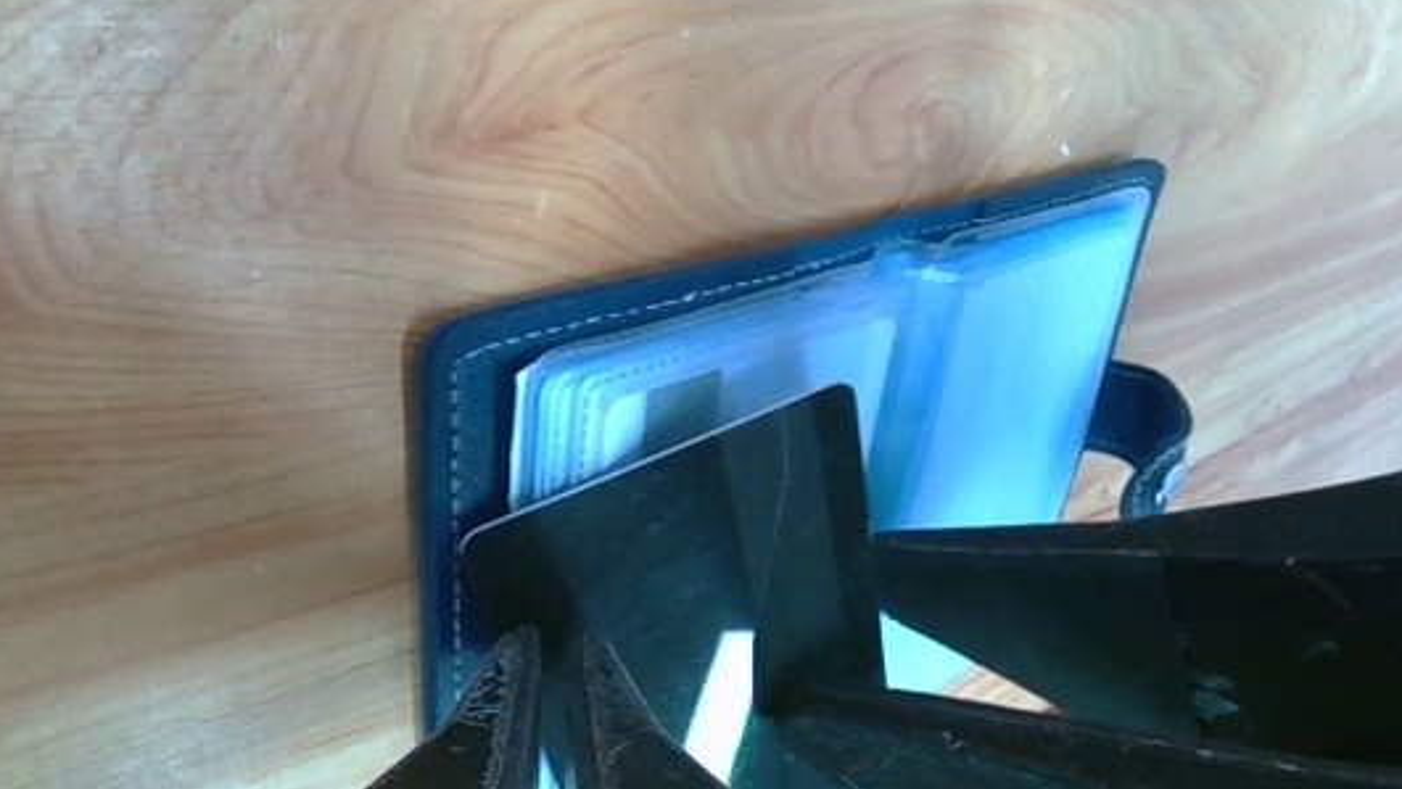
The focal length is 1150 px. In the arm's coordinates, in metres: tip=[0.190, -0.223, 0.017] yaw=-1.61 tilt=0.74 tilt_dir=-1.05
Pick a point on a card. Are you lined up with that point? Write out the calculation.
Card: pixel (687, 542)
Spot straight below the gripper: (496, 615)
Gap right in the picture: about 0.020 m
Gap up in the picture: about 0.012 m
Picture right, in the arm's axes = (cos(yaw), sin(yaw)) = (cos(-1.61), sin(-1.61)) = (-0.039, -0.999)
Picture up, in the arm's axes = (-sin(yaw), cos(yaw)) = (0.999, -0.039)
Move = gap right * picture right + gap up * picture up = 0.020 * (-0.039, -0.999) + 0.012 * (0.999, -0.039) = (0.011, -0.020) m
Goal = tip + move = (0.190, -0.223) + (0.011, -0.020) = (0.201, -0.243) m
Distance to move = sqrt(0.011^2 + (-0.020)^2) = 0.023 m
Lined up (within 0.02 m)? 0.023 >= 0.02, so no
